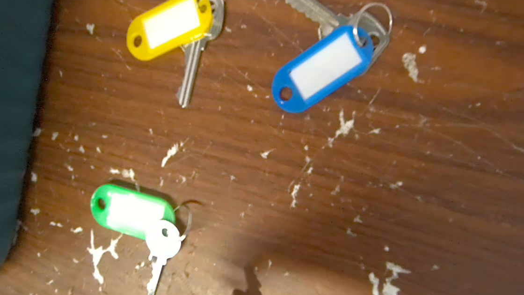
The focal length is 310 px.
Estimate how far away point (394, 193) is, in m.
0.140
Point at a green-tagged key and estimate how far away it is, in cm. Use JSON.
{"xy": [127, 211], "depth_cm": 16.4}
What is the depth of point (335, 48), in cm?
14.4
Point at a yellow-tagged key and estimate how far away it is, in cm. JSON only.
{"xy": [174, 24], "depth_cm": 16.1}
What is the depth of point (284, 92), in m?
0.153
